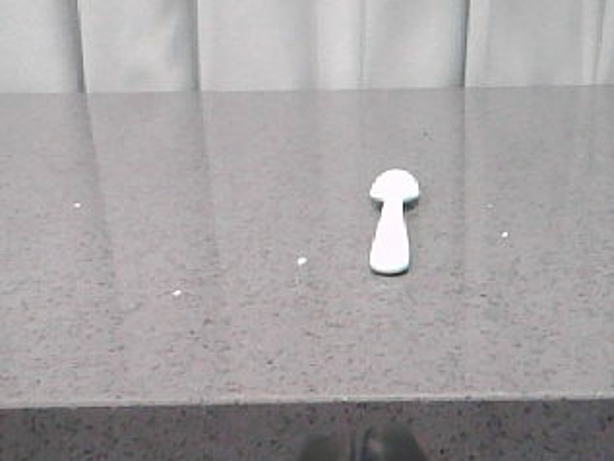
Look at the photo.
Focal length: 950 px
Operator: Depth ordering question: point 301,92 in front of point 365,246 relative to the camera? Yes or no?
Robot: no
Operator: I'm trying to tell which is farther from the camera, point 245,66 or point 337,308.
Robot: point 245,66
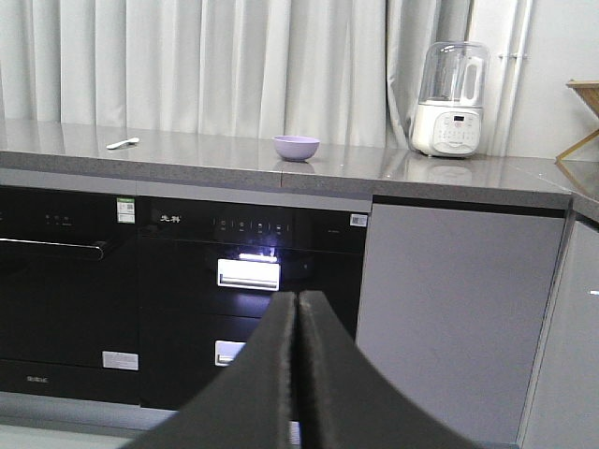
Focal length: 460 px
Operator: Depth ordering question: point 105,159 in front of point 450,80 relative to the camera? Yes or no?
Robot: yes
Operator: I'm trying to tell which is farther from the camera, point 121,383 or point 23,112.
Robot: point 23,112
